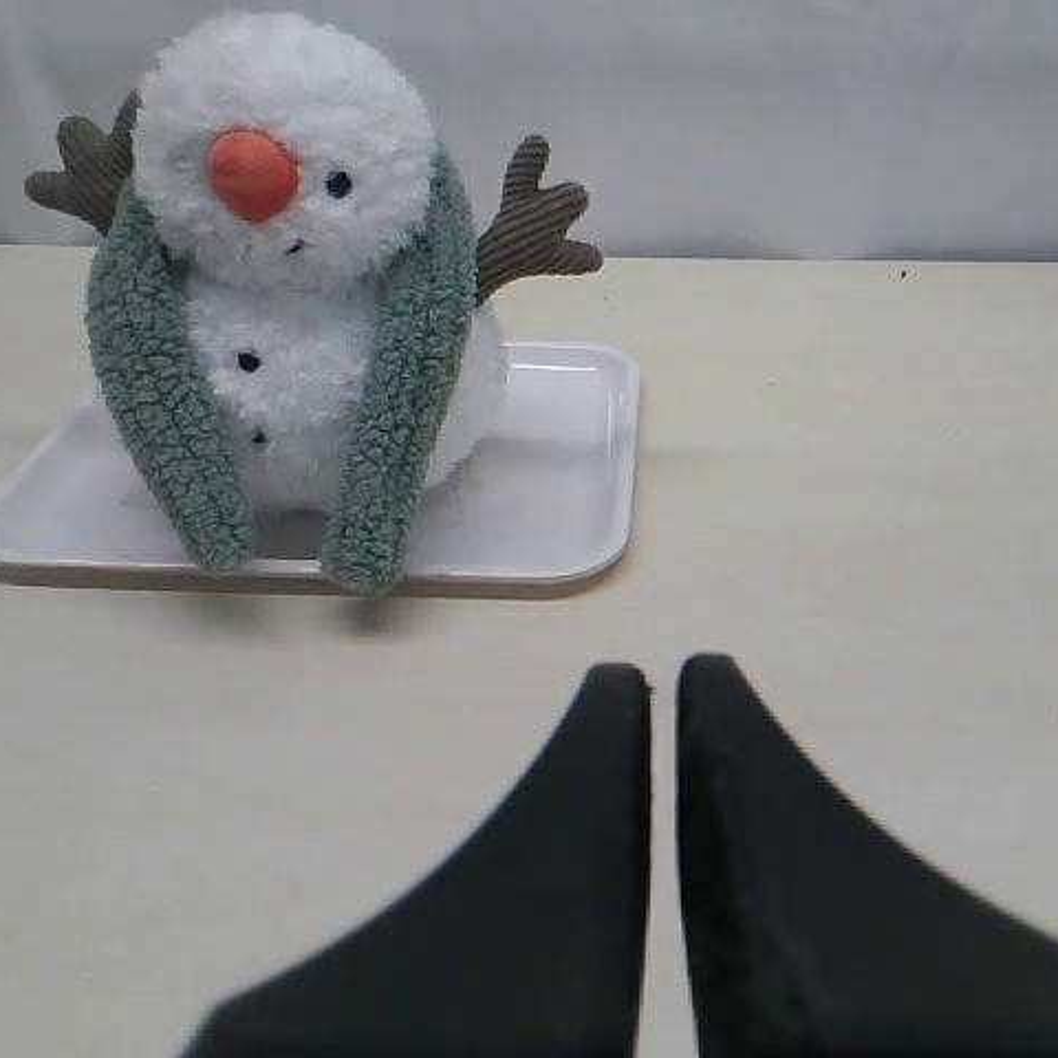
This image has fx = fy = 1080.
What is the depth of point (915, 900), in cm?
6.8
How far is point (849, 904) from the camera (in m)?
0.07
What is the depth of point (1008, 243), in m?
0.69
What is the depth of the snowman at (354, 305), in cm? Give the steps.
Physical size ≈ 14.9 cm
Endpoints: (92, 268), (498, 326)
Size in the image = sqrt((498 - 92)^2 + (326 - 268)^2) = 410 px
Depth = focal length * physical size / size in the image = 1080 * 14.9 / 410 = 39.2 cm
